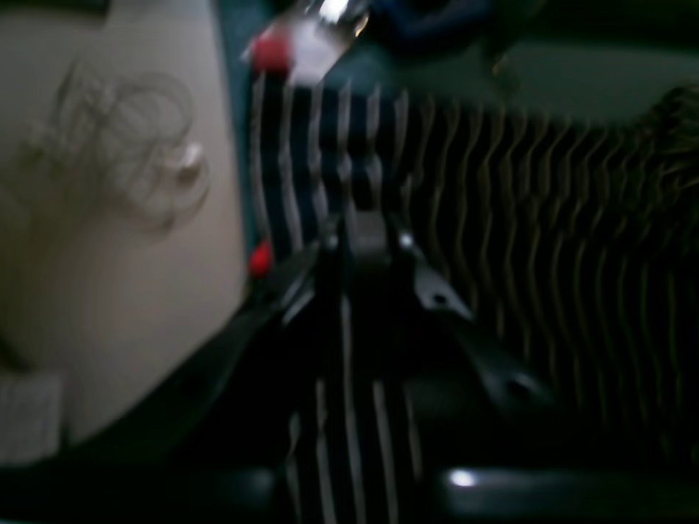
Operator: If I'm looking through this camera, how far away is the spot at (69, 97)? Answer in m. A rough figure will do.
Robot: 0.32 m
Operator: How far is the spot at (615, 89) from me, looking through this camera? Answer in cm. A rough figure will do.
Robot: 50 cm
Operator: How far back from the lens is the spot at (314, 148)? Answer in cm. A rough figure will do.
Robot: 37 cm
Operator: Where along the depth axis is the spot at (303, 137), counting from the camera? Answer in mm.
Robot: 368 mm
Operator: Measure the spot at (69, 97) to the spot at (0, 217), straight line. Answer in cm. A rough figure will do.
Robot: 11 cm
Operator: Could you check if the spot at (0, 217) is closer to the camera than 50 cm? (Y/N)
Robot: Y
